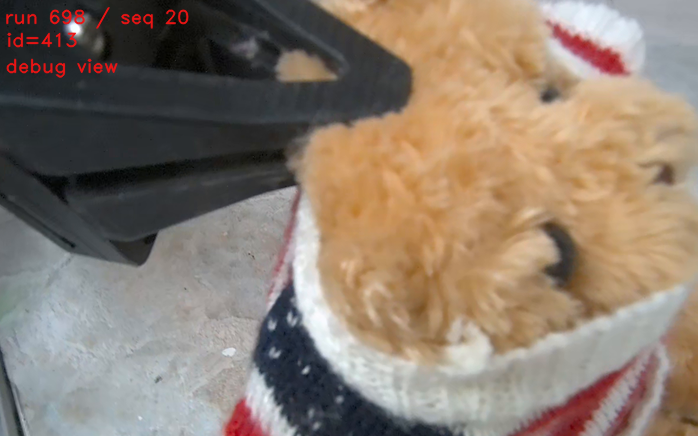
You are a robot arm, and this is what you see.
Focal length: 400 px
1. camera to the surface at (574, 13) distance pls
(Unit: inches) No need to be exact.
5
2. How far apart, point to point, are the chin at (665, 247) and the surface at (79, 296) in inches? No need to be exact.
15
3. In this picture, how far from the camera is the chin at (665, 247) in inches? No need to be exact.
3
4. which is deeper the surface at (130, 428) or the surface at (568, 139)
surface at (130, 428)
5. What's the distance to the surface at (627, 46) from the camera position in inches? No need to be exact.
5
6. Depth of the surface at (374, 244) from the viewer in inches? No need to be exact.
3
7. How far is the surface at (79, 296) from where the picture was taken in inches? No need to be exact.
13
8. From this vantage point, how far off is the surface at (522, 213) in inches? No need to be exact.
3
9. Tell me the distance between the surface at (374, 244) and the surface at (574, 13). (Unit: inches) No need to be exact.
4
